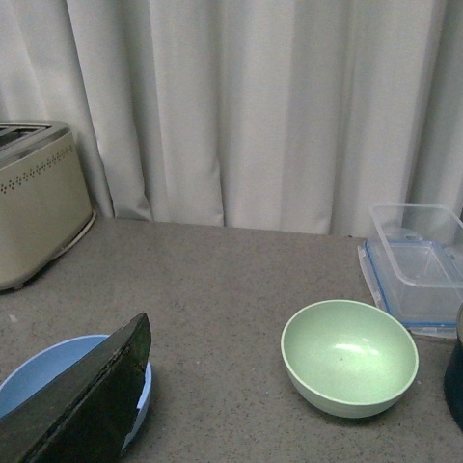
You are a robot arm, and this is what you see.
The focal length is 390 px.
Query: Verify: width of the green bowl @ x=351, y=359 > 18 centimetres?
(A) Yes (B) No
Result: (B) No
